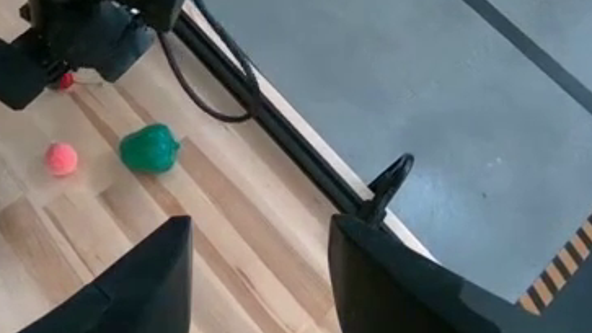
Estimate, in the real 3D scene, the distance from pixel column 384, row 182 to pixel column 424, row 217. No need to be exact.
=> 106 centimetres
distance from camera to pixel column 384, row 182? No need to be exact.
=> 56 centimetres
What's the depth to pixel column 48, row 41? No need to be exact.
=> 43 centimetres
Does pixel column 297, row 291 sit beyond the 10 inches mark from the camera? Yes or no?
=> yes
